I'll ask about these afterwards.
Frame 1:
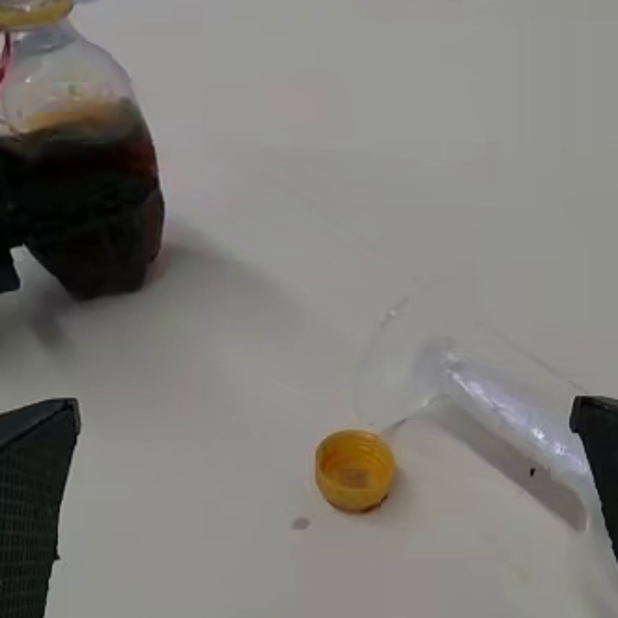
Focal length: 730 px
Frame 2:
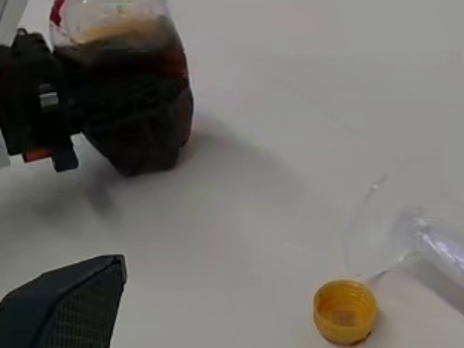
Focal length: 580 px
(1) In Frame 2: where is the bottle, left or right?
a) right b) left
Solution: b
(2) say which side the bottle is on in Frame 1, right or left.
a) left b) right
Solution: a
